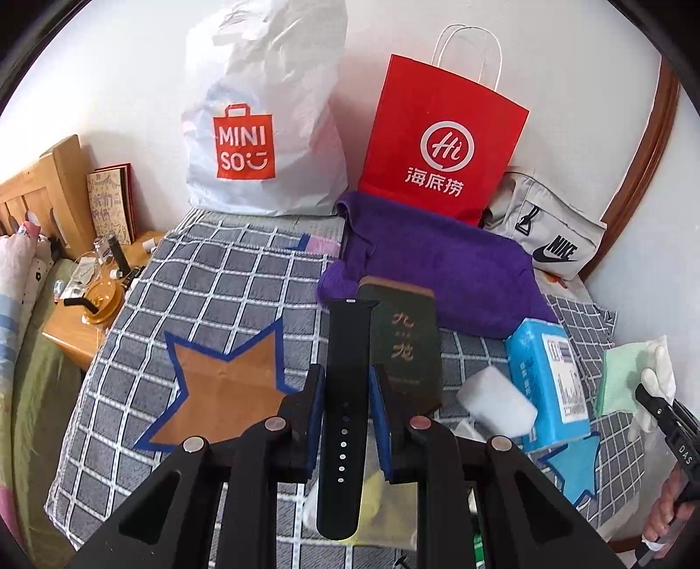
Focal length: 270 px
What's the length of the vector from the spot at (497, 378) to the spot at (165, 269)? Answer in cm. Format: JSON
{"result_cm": 39.1}
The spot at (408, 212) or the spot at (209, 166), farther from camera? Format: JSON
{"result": "spot at (408, 212)"}
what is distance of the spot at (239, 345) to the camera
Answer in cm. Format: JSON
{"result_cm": 25.2}
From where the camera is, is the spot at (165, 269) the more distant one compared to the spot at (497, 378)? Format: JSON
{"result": true}
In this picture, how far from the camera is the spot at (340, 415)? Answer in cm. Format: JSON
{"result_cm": 10.8}
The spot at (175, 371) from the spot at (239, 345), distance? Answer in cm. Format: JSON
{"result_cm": 7.3}
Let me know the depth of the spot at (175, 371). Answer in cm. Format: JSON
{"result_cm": 21.6}
